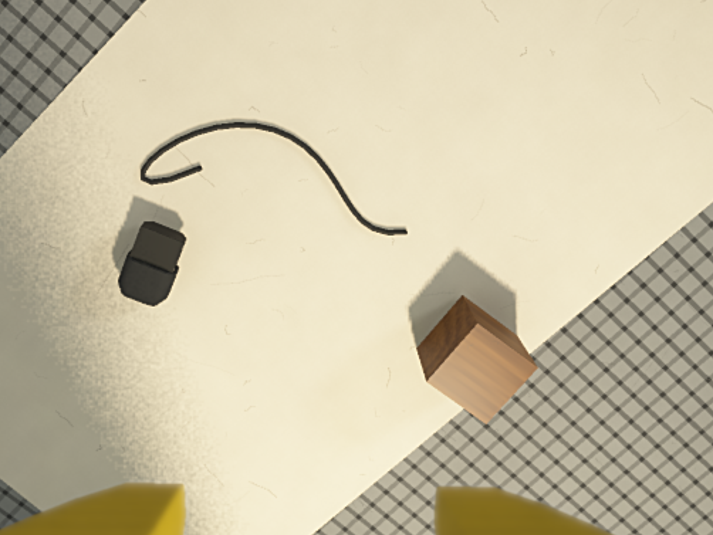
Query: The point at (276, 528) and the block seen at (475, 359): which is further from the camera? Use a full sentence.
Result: For the point at (276, 528) versus the block seen at (475, 359), the deeper object is the point at (276, 528).
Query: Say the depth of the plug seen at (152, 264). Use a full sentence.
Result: The distance from the camera to the plug seen at (152, 264) is 375 millimetres.
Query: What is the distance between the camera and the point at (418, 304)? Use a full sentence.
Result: The distance from the camera to the point at (418, 304) is 408 millimetres.
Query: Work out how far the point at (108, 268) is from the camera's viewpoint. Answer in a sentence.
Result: The distance between the camera and the point at (108, 268) comes out to 393 millimetres.
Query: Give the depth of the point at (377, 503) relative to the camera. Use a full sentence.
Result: From where the picture was taken, the point at (377, 503) is about 448 millimetres away.
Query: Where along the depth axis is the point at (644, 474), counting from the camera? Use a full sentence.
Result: The camera is separated from the point at (644, 474) by 450 millimetres.
